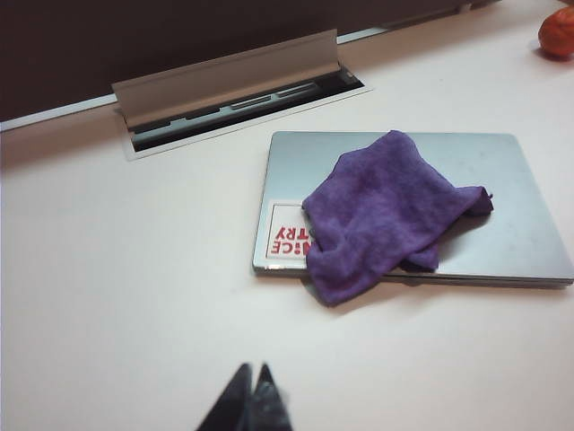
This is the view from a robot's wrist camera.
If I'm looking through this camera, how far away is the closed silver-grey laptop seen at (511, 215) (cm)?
The camera is 45.2 centimeters from the closed silver-grey laptop seen at (511, 215).
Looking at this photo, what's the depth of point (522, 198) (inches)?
Somewhere near 18.4 inches.
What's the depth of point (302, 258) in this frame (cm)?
42.4 centimeters.
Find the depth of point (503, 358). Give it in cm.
Roughly 36.9 centimeters from the viewpoint.
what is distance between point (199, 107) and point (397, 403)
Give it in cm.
Straight line: 50.7 centimeters.
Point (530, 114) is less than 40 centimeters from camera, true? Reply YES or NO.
NO
